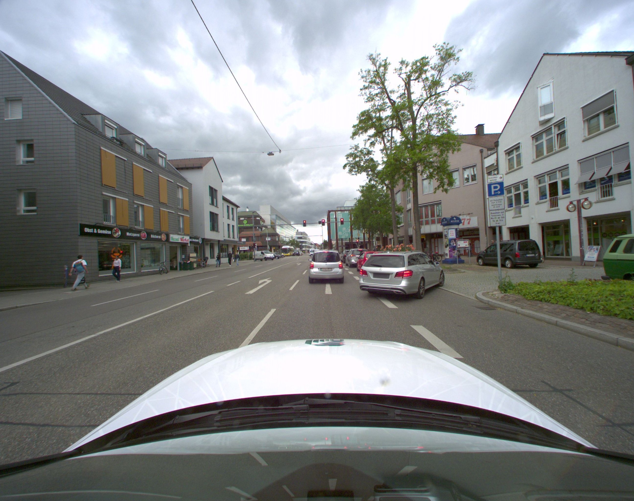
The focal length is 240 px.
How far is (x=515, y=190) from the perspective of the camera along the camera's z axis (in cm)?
2178

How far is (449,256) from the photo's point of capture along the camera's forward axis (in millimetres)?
21012

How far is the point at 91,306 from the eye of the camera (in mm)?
7310

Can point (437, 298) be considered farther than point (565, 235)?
No

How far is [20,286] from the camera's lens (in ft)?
43.2

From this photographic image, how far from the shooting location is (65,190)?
43.6 feet

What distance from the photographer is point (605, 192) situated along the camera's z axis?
14812mm

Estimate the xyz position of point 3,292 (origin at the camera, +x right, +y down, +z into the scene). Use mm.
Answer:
(-16188, 2201, 12061)

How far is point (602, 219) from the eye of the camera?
17.2 metres

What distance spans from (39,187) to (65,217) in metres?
2.22

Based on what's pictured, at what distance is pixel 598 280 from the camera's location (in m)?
6.30

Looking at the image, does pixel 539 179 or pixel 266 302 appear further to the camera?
pixel 539 179

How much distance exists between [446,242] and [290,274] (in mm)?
14674

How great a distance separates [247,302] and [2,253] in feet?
55.3

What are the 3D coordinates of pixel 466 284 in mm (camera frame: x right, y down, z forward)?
(6124, 1466, 9992)

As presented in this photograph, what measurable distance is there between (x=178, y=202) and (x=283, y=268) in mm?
12459

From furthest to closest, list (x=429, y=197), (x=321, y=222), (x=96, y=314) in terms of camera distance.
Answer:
(x=321, y=222) > (x=429, y=197) > (x=96, y=314)

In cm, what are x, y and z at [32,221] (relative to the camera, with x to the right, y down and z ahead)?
(-1614, -152, 1327)

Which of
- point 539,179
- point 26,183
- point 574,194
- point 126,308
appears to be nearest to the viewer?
point 126,308

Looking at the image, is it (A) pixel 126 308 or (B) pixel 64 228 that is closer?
(A) pixel 126 308

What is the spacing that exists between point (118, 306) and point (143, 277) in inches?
485

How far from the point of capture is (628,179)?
1375cm

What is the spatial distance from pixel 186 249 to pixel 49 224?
1070 centimetres
